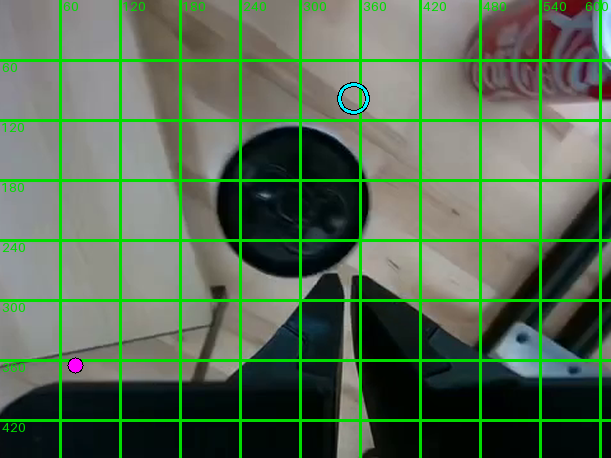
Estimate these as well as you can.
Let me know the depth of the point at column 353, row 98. 285 millimetres
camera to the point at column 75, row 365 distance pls 333 millimetres
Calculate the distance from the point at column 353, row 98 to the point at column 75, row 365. 298 millimetres
